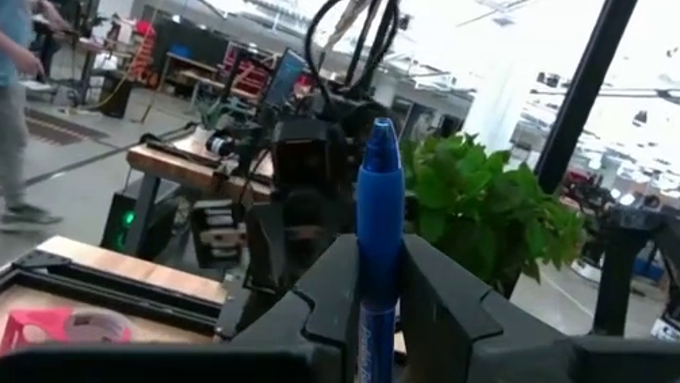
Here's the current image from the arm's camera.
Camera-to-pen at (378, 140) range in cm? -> I'd say 9 cm.
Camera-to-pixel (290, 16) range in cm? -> Around 523 cm.
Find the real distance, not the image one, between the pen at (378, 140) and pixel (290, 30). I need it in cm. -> About 558 cm, straight-line.
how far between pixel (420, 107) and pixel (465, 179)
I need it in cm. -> Looks like 494 cm.
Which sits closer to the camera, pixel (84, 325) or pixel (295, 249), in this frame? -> Pixel (295, 249) is in front.
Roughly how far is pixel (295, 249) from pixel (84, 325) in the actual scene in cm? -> approx 36 cm
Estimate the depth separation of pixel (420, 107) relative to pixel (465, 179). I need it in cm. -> I'd say 477 cm.
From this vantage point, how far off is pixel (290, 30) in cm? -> The depth is 528 cm.
